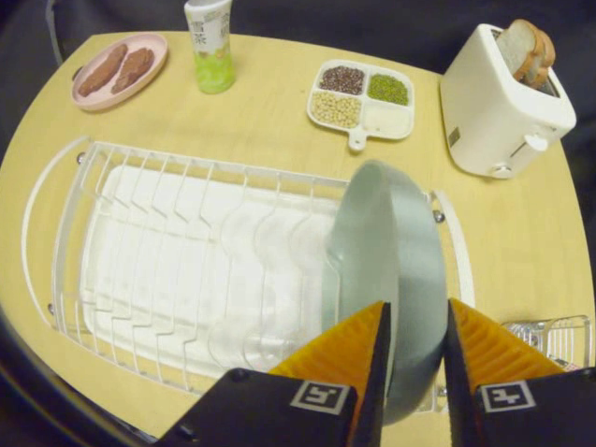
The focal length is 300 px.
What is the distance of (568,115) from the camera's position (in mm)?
242

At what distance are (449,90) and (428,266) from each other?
45.3cm

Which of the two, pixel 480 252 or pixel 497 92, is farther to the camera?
pixel 480 252

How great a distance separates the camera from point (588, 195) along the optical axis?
0.56 meters

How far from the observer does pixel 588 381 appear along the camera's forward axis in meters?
0.04

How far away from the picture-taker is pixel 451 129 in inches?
15.72

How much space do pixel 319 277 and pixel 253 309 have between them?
90 millimetres

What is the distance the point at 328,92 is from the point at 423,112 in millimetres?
172

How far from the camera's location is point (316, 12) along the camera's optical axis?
1.518 ft

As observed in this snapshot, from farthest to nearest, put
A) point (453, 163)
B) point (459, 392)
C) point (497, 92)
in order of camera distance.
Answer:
point (453, 163), point (497, 92), point (459, 392)

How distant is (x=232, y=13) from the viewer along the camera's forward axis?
0.49m

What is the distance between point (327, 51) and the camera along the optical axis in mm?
524

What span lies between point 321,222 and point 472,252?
8.51 inches

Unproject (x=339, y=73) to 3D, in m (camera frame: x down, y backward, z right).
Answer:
(-0.302, -0.474, 0.053)

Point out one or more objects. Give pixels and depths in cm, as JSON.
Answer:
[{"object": "light wooden table", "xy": [522, 237], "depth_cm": 37.1}]

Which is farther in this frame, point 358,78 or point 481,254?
point 358,78

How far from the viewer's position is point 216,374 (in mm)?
279

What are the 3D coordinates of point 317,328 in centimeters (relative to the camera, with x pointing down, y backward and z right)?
(13.4, -32.1, 1.2)
